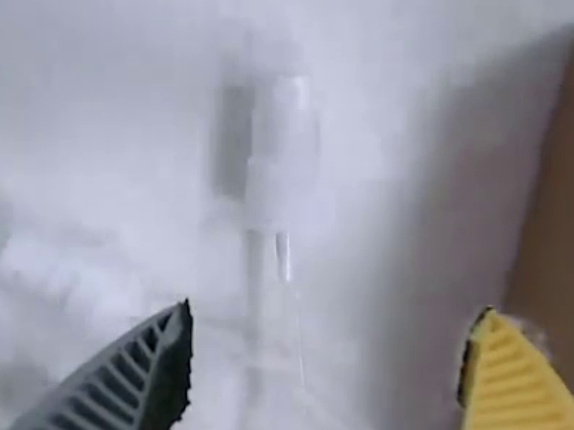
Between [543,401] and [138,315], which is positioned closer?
[543,401]

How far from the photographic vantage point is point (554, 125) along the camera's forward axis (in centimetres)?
17.8

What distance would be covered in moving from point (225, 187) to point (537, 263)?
0.087 meters

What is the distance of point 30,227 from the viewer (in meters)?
0.172

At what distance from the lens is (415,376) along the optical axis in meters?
0.197

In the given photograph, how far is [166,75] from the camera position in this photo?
160mm

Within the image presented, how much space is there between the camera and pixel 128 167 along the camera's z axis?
0.550 feet

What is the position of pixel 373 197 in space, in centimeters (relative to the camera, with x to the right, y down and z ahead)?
(2.3, -0.5, 17.5)

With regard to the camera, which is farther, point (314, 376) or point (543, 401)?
point (314, 376)

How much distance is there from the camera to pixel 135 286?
179 mm

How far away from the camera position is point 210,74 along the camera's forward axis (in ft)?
0.528

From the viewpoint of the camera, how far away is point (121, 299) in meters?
0.181

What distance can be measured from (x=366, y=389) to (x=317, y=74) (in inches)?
3.73

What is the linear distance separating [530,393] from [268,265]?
85mm

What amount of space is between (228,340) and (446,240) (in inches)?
2.64

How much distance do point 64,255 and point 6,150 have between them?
0.105ft

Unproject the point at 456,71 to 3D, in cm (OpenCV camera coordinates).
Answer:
(4.2, -3.6, 16.6)

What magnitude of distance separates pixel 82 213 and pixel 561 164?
0.126m

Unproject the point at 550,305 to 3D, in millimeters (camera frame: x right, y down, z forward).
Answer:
(68, 24, 176)

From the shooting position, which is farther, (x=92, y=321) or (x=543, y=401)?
(x=92, y=321)

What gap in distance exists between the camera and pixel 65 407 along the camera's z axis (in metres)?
0.097
